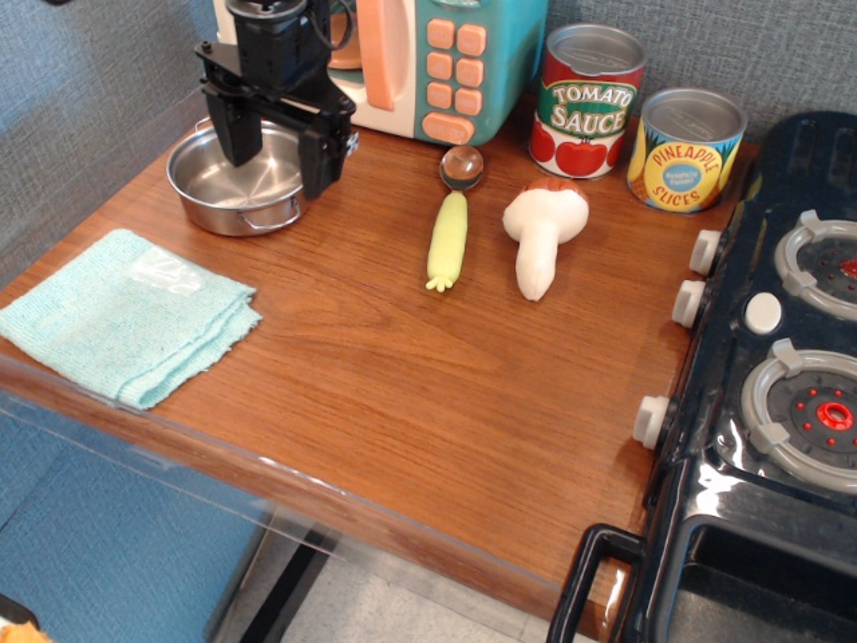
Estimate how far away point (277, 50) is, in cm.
41.2
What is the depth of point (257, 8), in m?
0.40
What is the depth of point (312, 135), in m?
0.43
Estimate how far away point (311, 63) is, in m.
0.44
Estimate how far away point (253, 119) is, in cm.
48.6
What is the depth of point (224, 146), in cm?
48.1
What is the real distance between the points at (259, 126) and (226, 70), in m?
0.05
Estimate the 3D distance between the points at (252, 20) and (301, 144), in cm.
6.8
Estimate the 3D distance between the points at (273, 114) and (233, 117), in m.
0.03
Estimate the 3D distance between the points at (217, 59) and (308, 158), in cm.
7.5
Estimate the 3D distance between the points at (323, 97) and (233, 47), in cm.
7.1
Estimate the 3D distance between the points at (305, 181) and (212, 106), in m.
0.07
